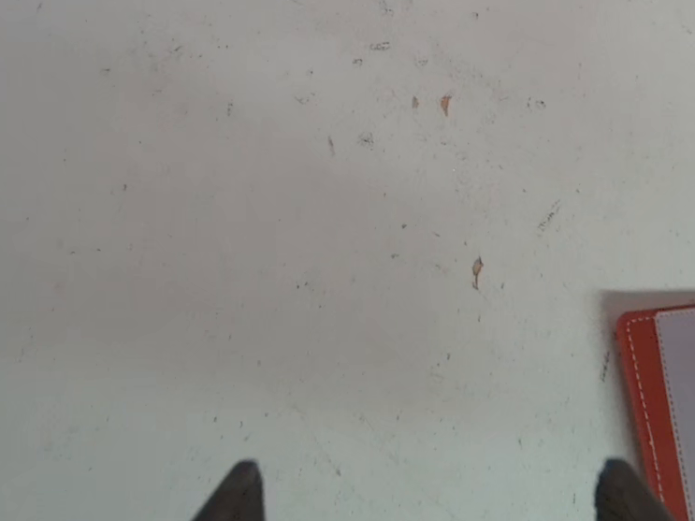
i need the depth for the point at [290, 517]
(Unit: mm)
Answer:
About 221 millimeters from the camera.
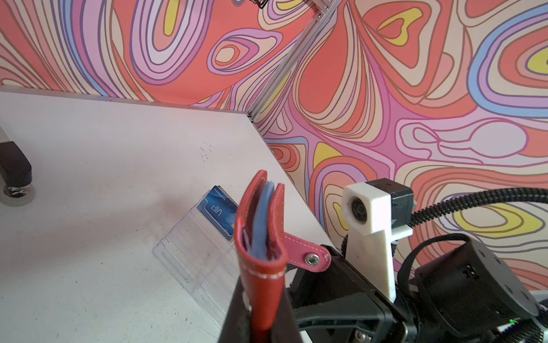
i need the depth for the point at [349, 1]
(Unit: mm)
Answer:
About 733 millimeters from the camera.
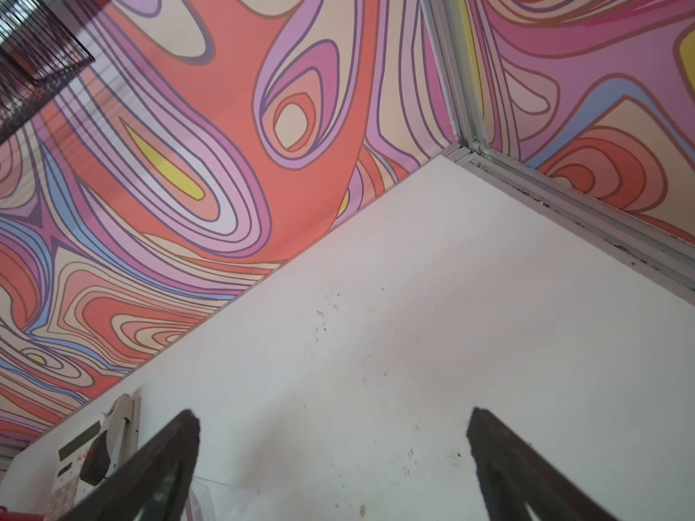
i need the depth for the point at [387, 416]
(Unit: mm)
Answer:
About 306 millimeters from the camera.
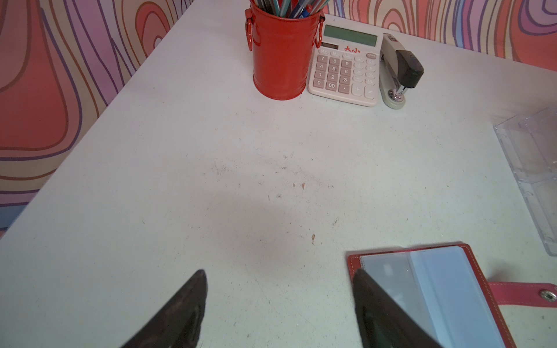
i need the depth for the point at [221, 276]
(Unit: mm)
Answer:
About 206 millimeters from the camera.
